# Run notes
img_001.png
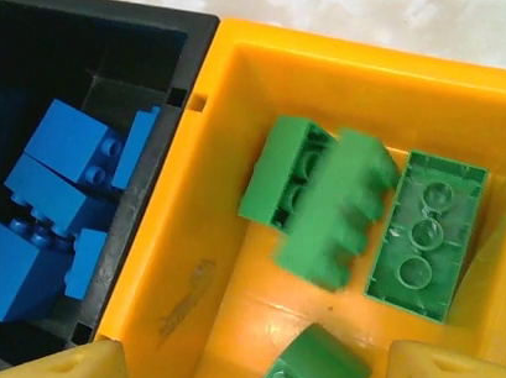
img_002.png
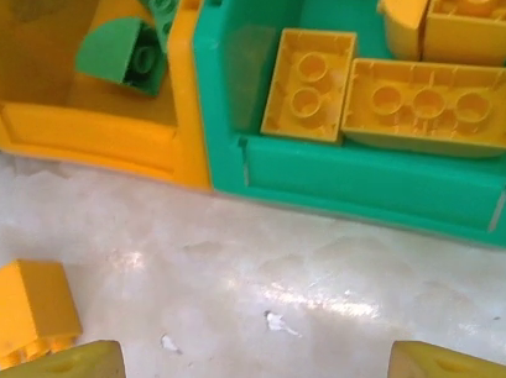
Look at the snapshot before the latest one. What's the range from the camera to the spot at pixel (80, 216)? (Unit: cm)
23.4 cm, roughly.
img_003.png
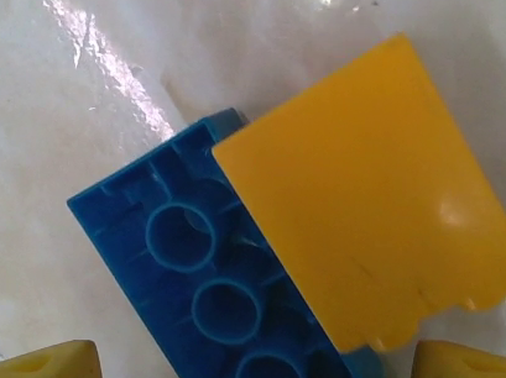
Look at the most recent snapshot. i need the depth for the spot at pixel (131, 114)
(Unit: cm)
Depth: 10.6 cm.
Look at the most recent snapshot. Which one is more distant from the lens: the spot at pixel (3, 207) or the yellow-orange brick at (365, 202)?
The farther one is the spot at pixel (3, 207).
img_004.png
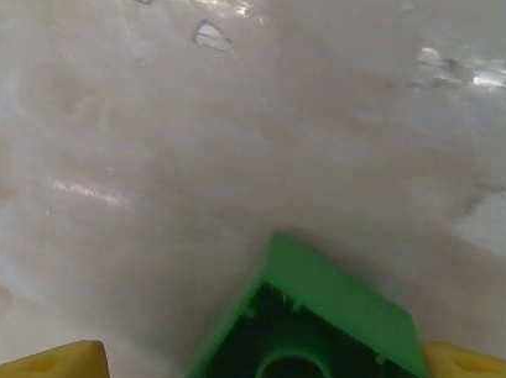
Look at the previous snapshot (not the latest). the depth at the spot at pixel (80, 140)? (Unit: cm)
About 11.0 cm.
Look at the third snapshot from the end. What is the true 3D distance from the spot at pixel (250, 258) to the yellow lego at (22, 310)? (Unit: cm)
The distance is about 10.4 cm.
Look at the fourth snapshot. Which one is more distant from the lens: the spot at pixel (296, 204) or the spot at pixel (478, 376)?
I'd go with the spot at pixel (296, 204).
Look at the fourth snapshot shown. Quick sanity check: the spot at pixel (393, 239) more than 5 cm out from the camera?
yes
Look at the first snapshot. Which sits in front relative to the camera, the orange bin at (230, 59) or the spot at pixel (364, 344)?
The orange bin at (230, 59) sits closer.
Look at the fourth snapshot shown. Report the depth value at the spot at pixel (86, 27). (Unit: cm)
The camera is 9.3 cm from the spot at pixel (86, 27).
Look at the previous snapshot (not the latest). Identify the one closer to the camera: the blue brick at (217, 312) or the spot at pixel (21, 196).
The blue brick at (217, 312) is nearer the lens.
